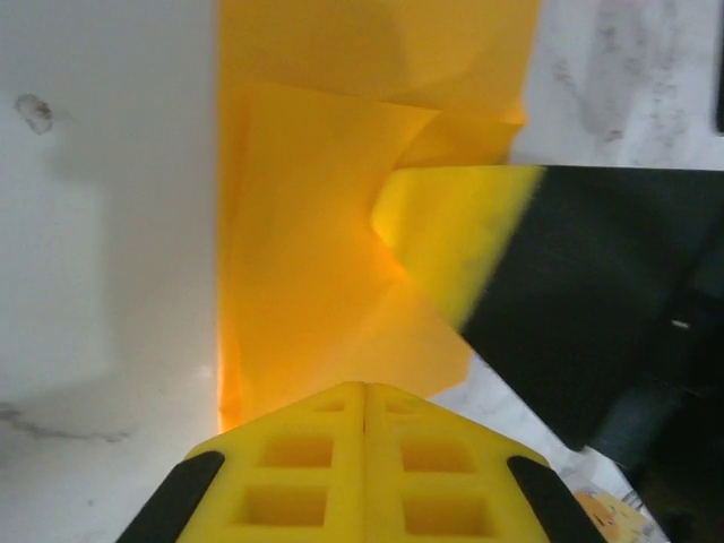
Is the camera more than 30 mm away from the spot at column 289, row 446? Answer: Yes
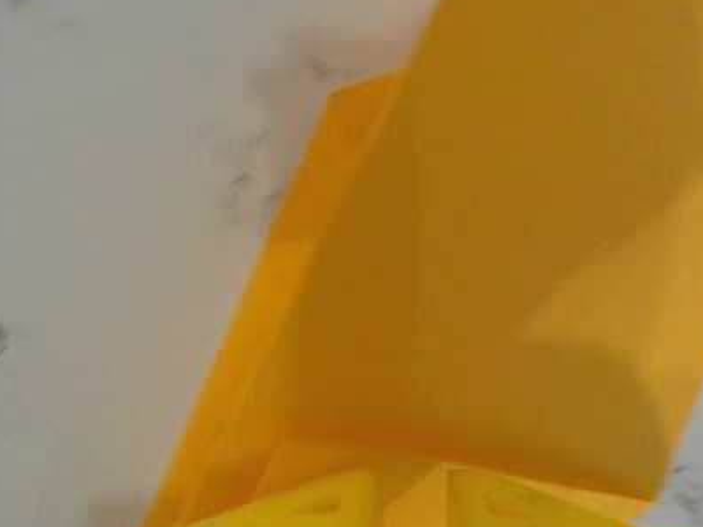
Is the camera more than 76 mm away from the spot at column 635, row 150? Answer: Yes
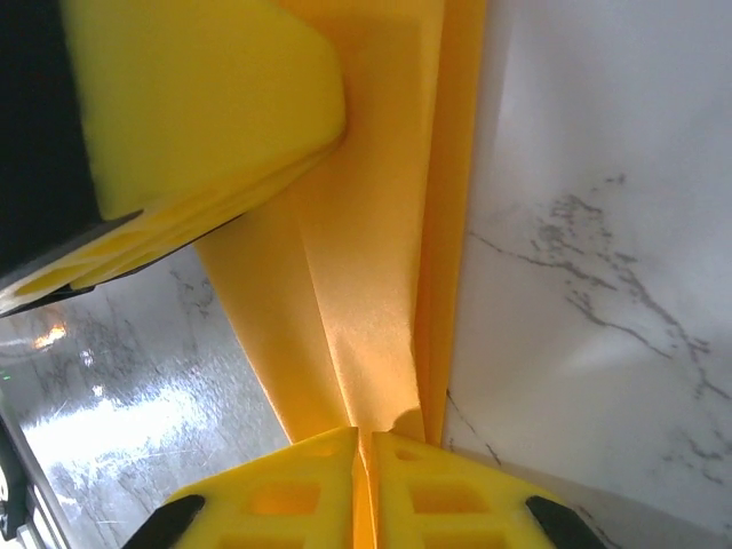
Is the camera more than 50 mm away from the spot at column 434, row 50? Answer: Yes
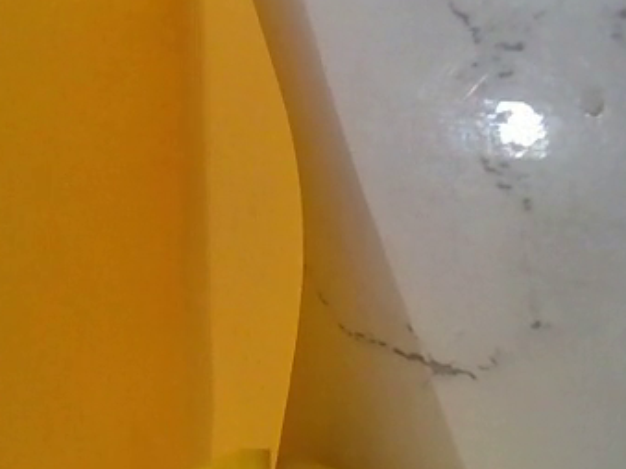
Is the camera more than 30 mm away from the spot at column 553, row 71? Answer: Yes
